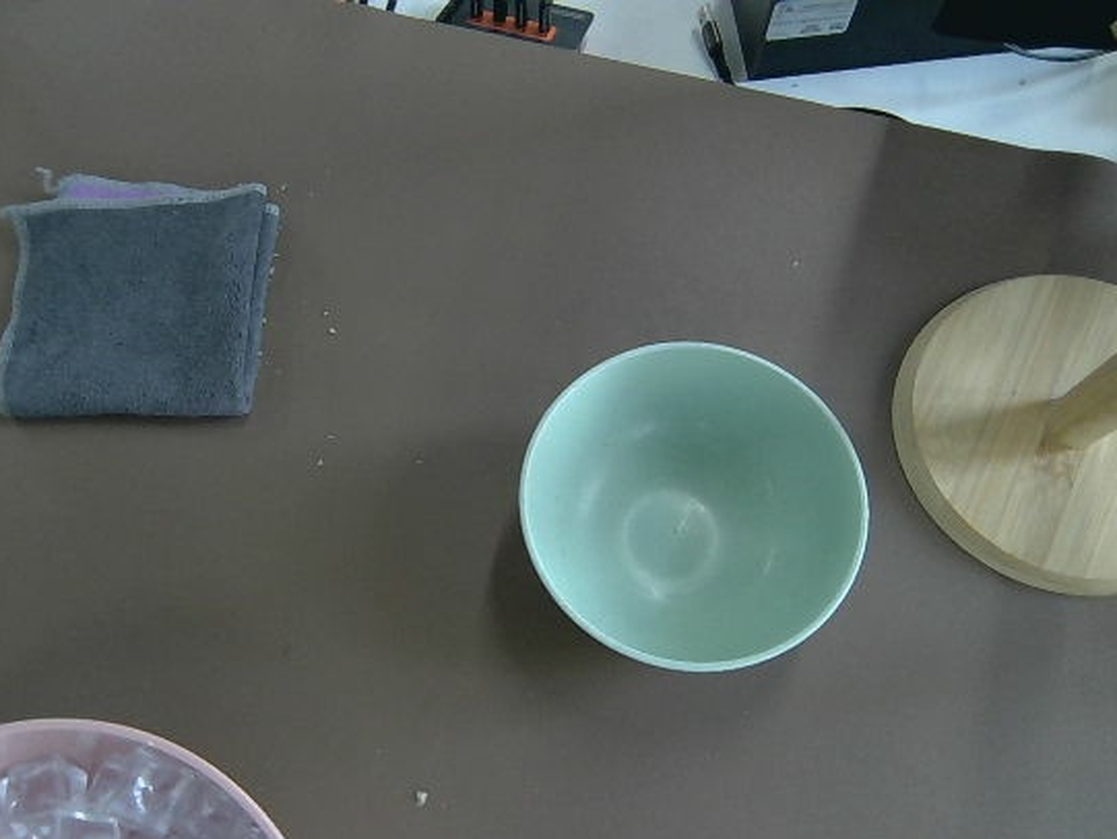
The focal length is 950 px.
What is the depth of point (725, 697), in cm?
40.5
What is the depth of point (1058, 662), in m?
0.40
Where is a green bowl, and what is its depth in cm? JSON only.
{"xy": [698, 511], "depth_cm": 41.9}
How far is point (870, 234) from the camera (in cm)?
46.8
